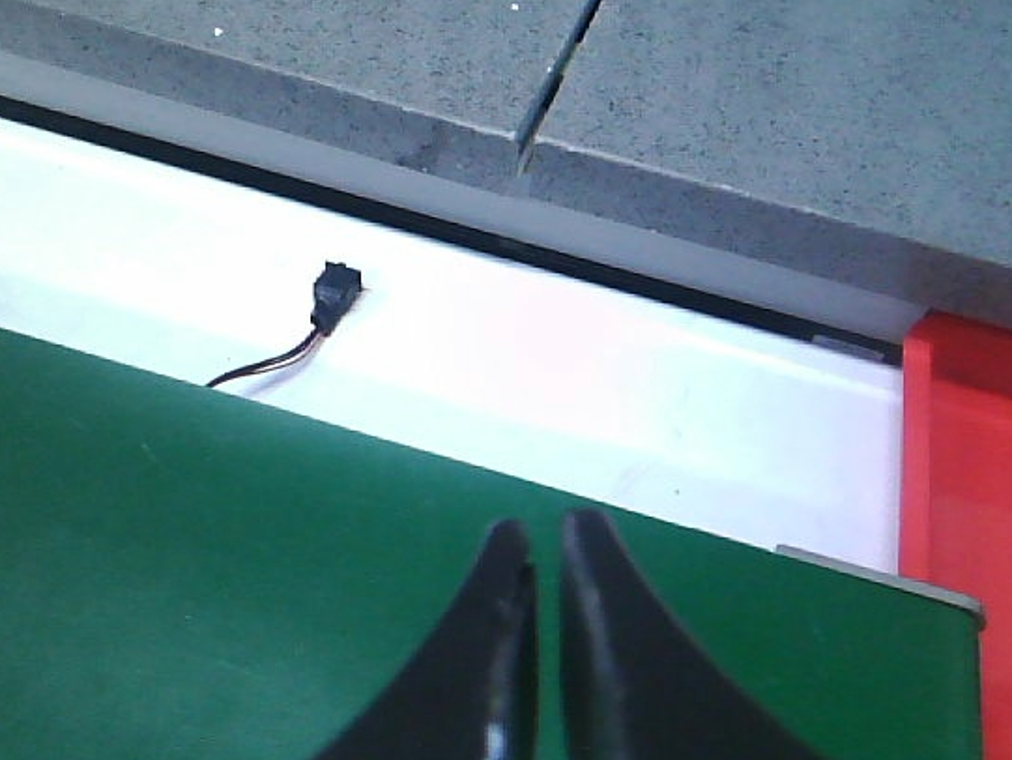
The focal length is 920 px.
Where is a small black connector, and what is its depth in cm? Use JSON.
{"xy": [339, 287], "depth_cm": 48.9}
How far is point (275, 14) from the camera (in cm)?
49.7
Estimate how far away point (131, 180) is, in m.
0.541
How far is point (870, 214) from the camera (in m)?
0.440
